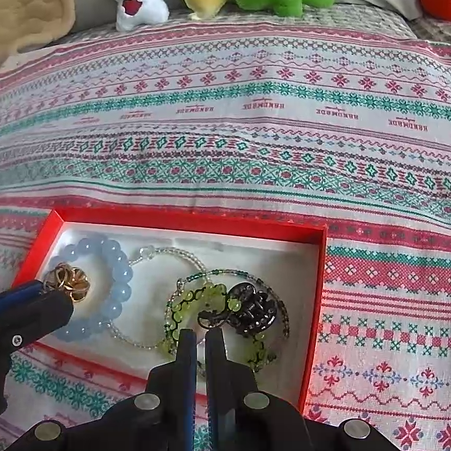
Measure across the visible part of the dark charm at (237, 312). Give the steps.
Actual size ≈ 2.1 cm
Endpoints: (225, 297), (254, 334)
Size in the image = sqrt((254 - 225)^2 + (334 - 297)^2) = 47 px
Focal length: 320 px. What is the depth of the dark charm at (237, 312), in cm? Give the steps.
Depth = focal length * actual size / size in the image = 320 * 2.1 / 47 = 14.3 cm
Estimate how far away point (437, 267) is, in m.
0.170
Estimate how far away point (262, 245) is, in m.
0.171
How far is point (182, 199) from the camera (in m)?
0.244
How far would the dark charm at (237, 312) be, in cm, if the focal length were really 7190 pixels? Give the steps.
Depth = focal length * actual size / size in the image = 7190 * 2.1 / 47 = 321.3 cm
